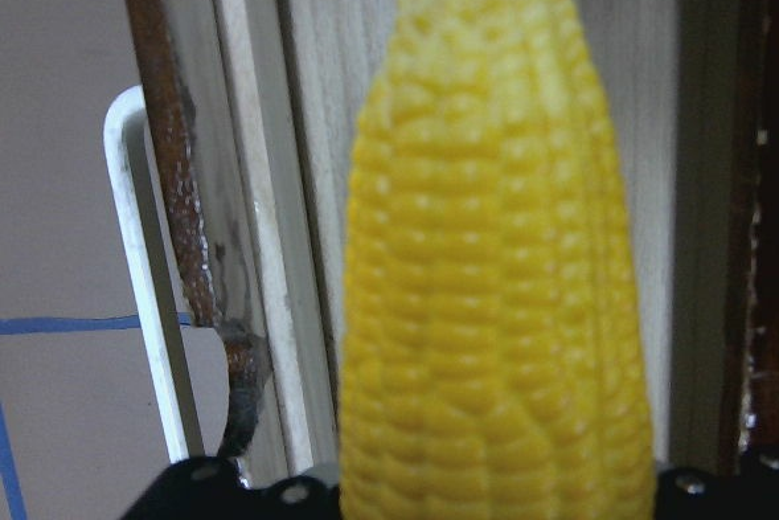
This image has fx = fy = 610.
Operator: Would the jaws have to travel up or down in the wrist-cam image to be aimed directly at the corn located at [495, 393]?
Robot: up
